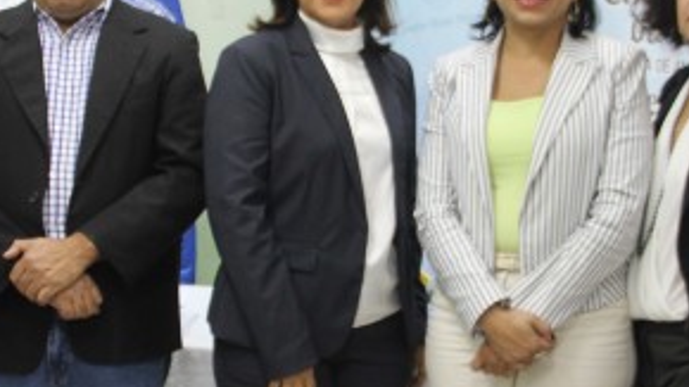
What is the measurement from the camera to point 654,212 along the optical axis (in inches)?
71.0

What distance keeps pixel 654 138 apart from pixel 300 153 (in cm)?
61

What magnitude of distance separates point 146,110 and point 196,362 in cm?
60

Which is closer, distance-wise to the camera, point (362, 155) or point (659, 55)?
point (362, 155)

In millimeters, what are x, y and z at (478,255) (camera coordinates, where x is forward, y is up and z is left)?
(1823, -106, -230)

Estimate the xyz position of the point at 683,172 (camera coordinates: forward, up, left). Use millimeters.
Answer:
(1738, 34, -549)

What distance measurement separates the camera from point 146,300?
76.3 inches

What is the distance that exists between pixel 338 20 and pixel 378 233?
0.40 m

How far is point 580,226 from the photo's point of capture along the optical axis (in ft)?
5.89

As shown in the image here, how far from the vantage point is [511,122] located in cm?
185

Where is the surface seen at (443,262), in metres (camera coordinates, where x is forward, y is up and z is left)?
(1.84, -0.12, -0.17)

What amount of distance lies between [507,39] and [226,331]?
2.39ft

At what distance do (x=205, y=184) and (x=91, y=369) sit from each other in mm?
397

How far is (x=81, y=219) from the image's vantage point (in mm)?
1890

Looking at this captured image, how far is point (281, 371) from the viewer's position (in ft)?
5.90

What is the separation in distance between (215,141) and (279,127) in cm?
11

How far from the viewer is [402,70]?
6.66 feet

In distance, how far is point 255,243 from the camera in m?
1.81

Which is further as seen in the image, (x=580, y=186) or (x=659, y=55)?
(x=659, y=55)

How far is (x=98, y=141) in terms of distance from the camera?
74.4 inches
